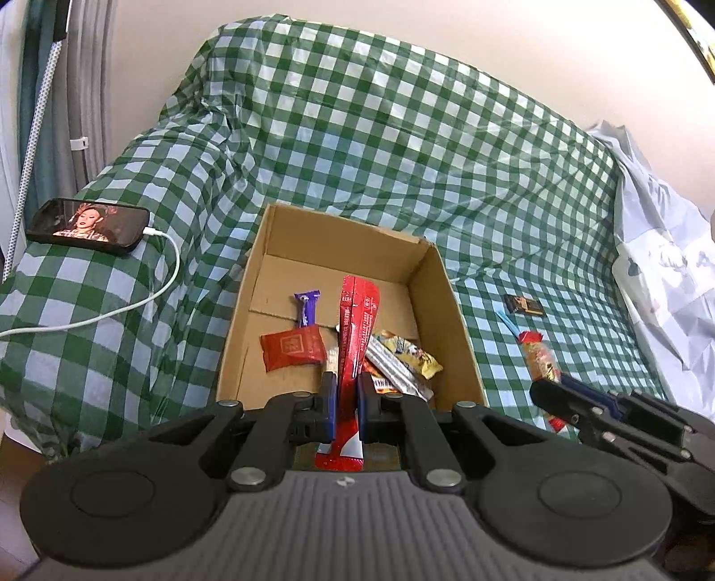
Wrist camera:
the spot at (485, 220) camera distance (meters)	0.75
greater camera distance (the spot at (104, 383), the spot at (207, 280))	spot at (207, 280)
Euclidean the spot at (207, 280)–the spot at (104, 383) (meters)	0.29
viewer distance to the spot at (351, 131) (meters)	0.67
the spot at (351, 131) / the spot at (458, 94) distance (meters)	0.28
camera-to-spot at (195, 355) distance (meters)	0.41
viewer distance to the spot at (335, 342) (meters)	0.47
